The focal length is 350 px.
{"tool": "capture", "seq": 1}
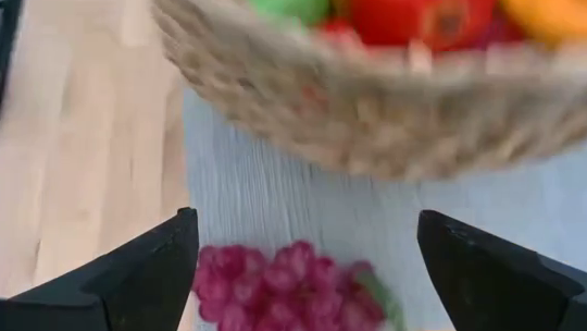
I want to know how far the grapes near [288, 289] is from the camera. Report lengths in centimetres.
Estimated at 21.1 centimeters.

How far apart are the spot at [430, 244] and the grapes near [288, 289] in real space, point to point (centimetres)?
Roughly 12.7 centimeters in a straight line.

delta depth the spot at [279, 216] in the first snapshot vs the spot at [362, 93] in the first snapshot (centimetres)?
Roughly 15.3 centimeters.

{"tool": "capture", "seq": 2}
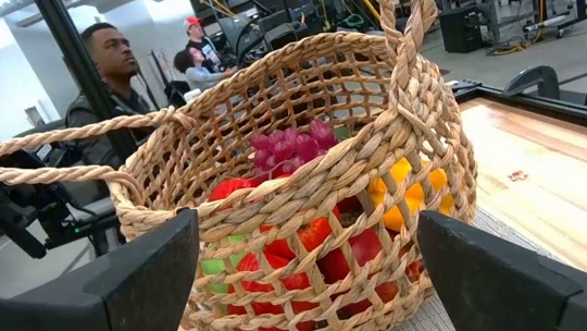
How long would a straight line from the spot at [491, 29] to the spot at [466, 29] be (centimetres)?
Approximately 28.7 centimeters.

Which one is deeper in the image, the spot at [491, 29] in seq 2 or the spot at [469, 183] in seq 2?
The spot at [491, 29] in seq 2 is the farther one.

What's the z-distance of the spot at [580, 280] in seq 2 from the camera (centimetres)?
That's 6.5 centimeters.

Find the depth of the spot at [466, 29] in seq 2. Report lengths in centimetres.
The depth is 468.0 centimeters.

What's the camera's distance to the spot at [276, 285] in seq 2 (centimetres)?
Its depth is about 18.1 centimeters.

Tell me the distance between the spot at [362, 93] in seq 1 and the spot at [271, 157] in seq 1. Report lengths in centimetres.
Approximately 17.1 centimeters.

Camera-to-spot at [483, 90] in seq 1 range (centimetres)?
It's roughly 10.1 centimeters from the lens.

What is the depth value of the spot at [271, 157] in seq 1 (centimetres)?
27.8 centimeters or so.

